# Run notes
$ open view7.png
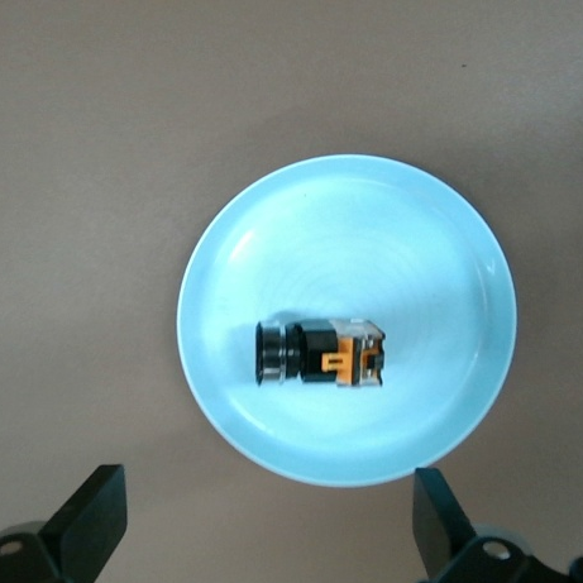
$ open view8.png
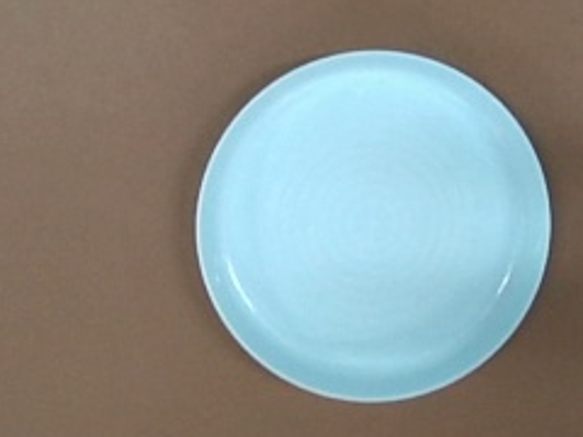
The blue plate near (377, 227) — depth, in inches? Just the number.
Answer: 20.0
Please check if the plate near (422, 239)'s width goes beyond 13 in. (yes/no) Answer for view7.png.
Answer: no
